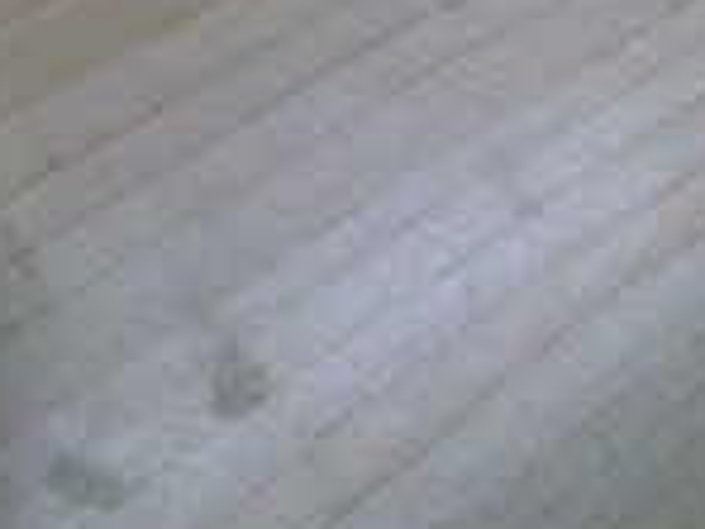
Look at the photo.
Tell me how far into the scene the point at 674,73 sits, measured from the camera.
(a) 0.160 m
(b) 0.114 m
(b)
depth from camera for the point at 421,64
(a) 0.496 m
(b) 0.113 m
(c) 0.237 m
(b)
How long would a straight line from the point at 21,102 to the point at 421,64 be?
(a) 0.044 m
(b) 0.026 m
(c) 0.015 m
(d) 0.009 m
(a)
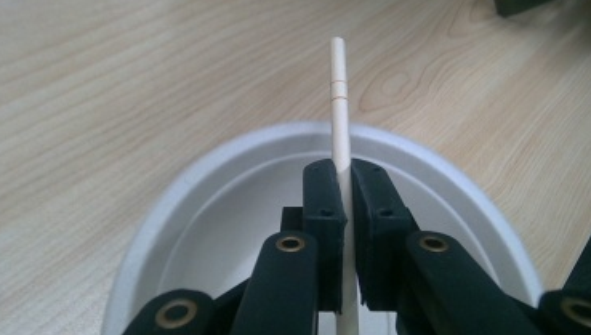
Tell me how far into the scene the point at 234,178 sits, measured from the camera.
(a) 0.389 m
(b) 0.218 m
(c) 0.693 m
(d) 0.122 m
(d)
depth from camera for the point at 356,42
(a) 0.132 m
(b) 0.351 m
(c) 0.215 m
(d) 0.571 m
(c)
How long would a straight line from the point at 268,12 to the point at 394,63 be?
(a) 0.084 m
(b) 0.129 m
(a)
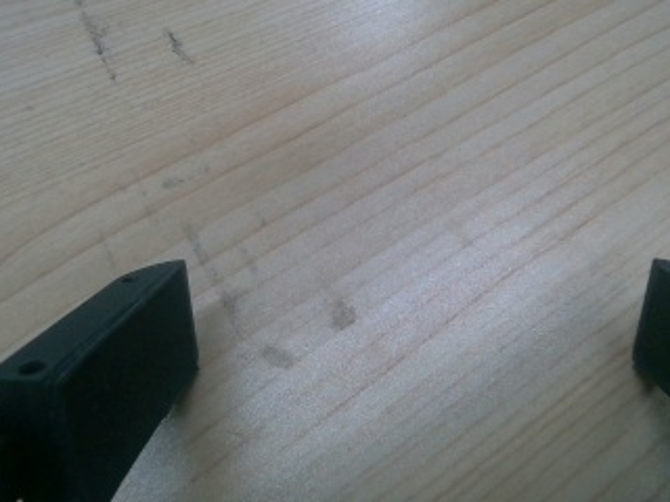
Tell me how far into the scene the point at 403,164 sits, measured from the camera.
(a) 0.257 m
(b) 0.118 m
(b)
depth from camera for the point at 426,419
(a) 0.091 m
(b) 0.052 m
(a)
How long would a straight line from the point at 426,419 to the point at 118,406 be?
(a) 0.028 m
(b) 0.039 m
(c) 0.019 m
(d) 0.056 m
(d)
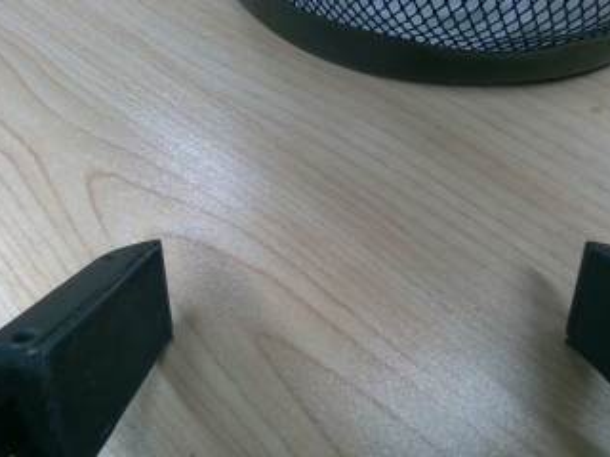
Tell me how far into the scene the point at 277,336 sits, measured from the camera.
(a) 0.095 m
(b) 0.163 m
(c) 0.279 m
(a)
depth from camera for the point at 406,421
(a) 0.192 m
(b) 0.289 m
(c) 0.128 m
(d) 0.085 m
(d)
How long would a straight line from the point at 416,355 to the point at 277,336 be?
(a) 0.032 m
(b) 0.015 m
(a)
